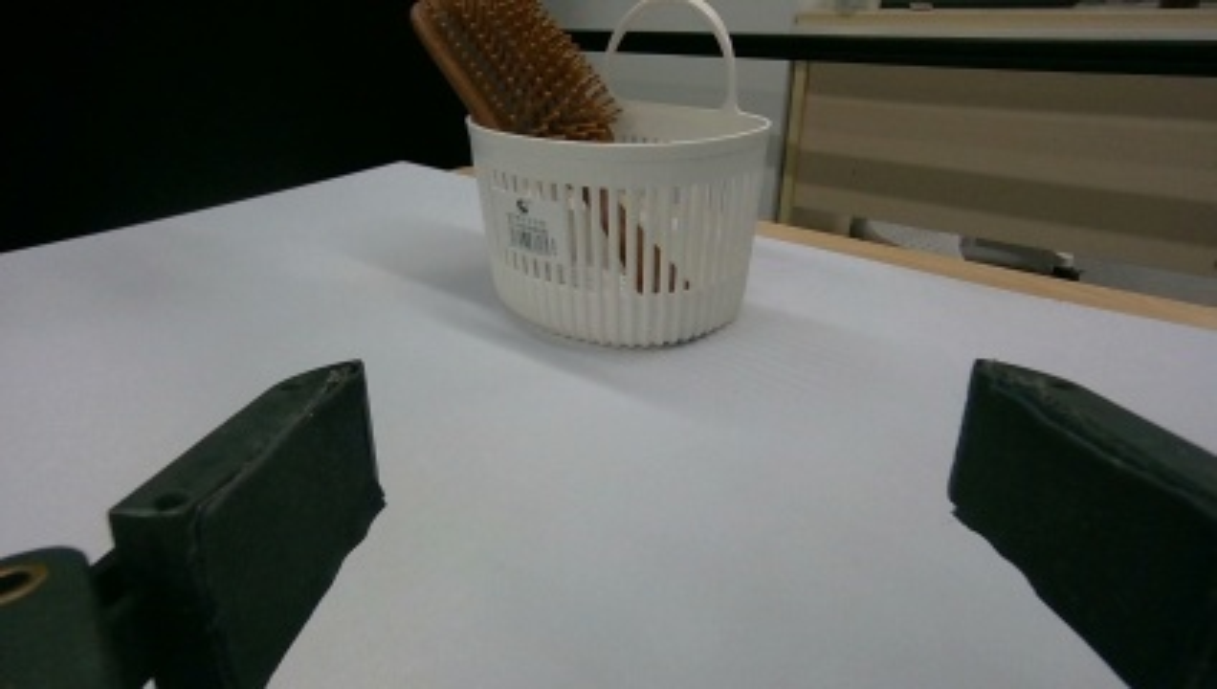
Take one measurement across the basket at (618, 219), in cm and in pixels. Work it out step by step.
Real size ≈ 14.2 cm
Edge pixels: (480, 203), (765, 153)
Size in the image = √((765 − 480)² + (203 − 153)²) = 289 px
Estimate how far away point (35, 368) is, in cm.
30.2
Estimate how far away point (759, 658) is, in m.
0.165
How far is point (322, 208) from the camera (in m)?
0.536
